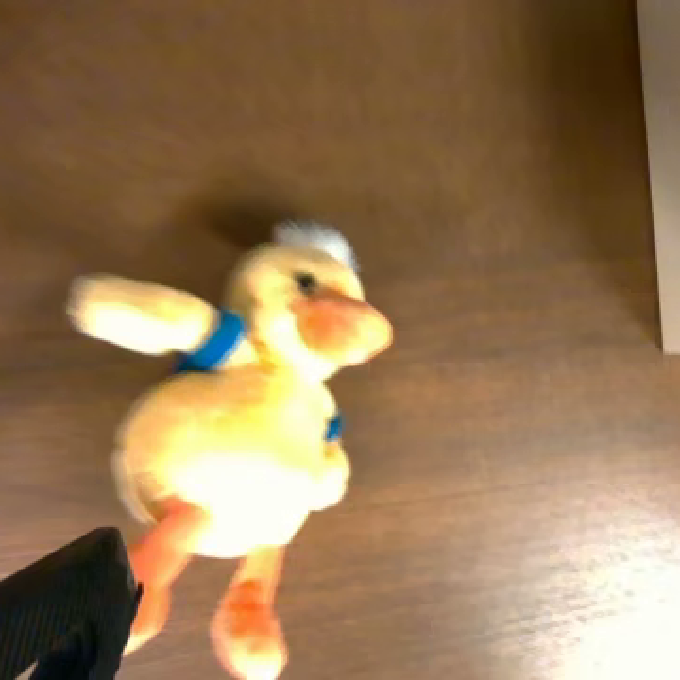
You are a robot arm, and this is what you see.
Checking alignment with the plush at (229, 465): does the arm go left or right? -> Relative to the gripper, the plush at (229, 465) is on the left.
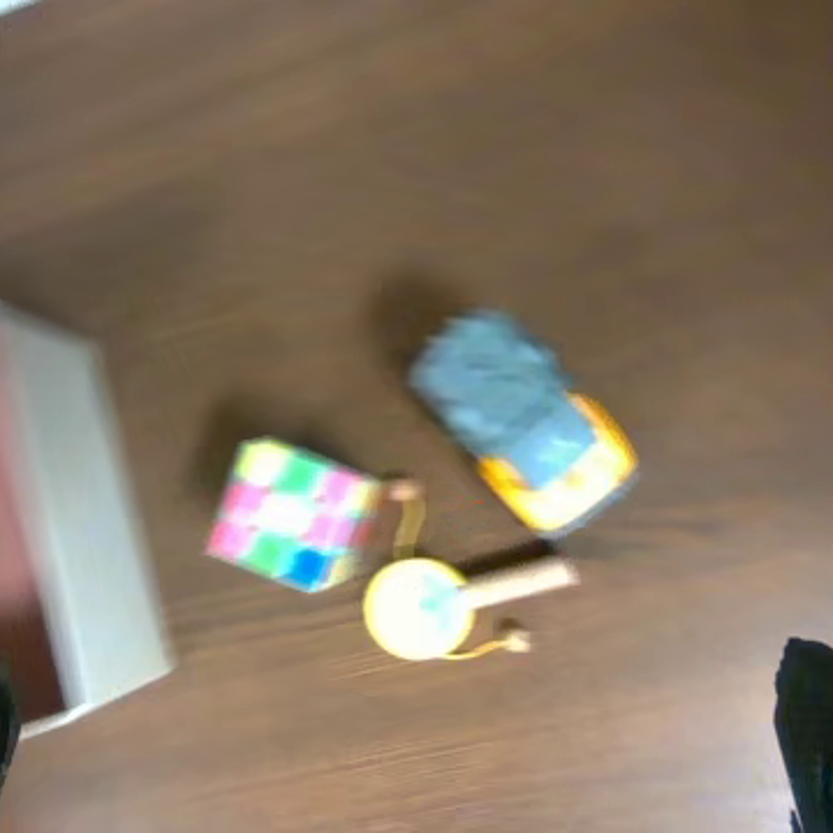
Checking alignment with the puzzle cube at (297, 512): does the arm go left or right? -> Relative to the gripper, the puzzle cube at (297, 512) is on the left.
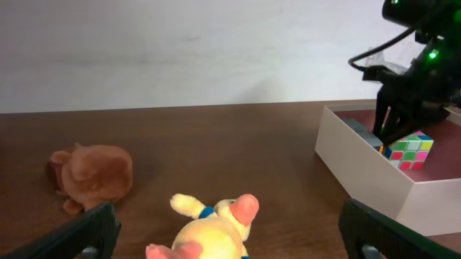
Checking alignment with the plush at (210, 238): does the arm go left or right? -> Relative to the gripper, the plush at (210, 238) is on the left.
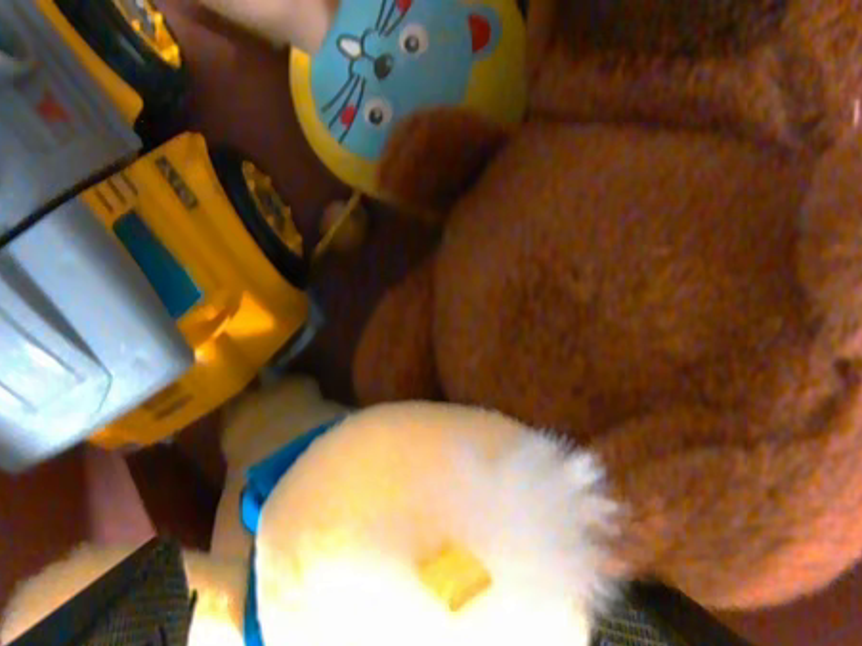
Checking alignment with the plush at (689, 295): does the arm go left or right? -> Relative to the gripper, the plush at (689, 295) is on the right.
